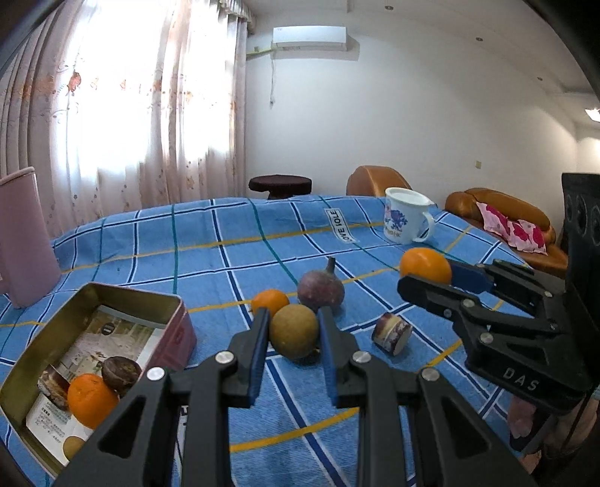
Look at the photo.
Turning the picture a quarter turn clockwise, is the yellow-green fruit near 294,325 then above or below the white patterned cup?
above
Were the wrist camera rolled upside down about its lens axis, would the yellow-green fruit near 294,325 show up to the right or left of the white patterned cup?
right
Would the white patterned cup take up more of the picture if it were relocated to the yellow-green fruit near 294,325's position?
yes
